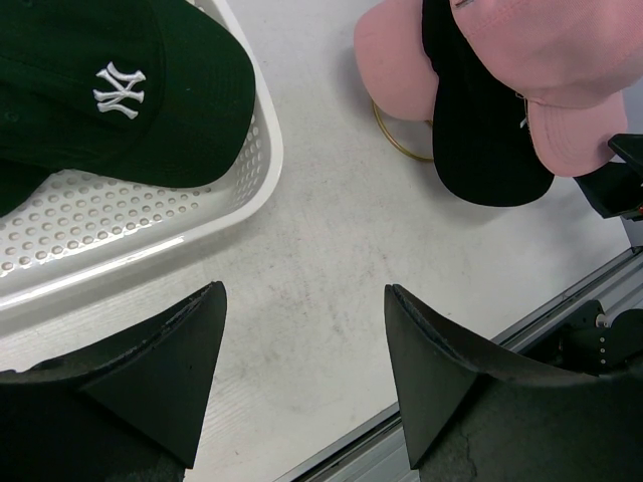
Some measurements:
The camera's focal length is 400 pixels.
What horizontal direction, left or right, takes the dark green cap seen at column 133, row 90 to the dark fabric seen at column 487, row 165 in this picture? Right
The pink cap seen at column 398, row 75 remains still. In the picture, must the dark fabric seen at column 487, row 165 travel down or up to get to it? Up
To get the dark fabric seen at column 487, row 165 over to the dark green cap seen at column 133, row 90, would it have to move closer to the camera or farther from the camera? Closer
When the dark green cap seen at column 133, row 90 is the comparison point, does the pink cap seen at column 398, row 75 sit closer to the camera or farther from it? Farther
